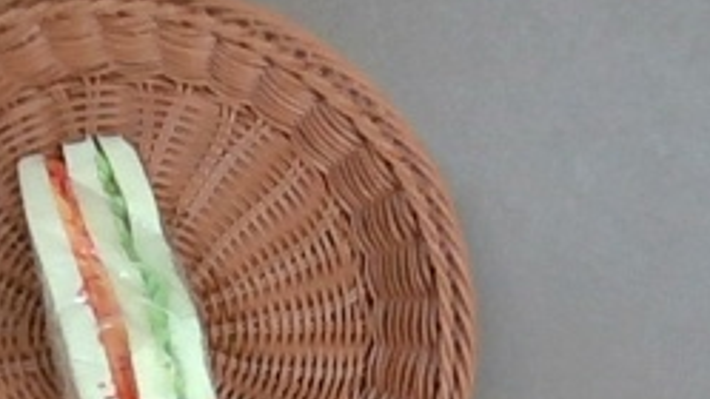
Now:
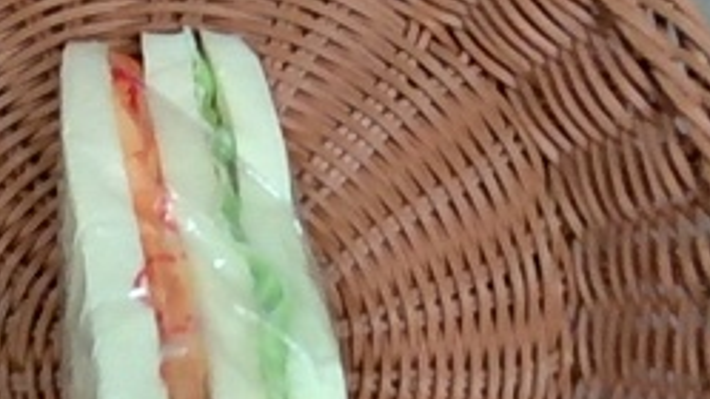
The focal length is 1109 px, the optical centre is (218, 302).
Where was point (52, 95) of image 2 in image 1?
[16, 190]
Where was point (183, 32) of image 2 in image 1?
[87, 140]
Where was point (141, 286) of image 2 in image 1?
[82, 295]
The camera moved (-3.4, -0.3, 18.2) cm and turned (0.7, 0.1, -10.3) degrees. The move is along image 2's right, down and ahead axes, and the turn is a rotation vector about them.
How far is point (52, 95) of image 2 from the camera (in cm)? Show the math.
Same point in image 1: (16, 190)
Lens distortion: small
Corrected for the turn = (16, 190) rotated by (-0.7, -0.1, 10.3) degrees = (36, 169)
Parallax in y = 169 - 95 = 74 px
Pixels from centre = 169 - 302 = -133 px
Depth = (focal length × move down - pixels from centre × move ahead) / parallax = (1109 × (-0.3) - (-133) × 18.2) / 74 = (-332.7 - (-2420.6)) / 74 = 2087.9 / 74 = 28.2 cm
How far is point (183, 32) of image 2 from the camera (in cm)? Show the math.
Same point in image 1: (87, 140)
Lens distortion: small
Corrected for the turn = (87, 140) rotated by (-0.7, -0.1, 10.3) degrees = (115, 133)
Parallax in y = 133 - 32 = 101 px
Pixels from centre = 133 - 302 = -169 px
Depth = (focal length × move down - pixels from centre × move ahead) / parallax = (1109 × (-0.3) - (-169) × 18.2) / 101 = (-332.7 - (-3075.8)) / 101 = 2743.1 / 101 = 27.2 cm
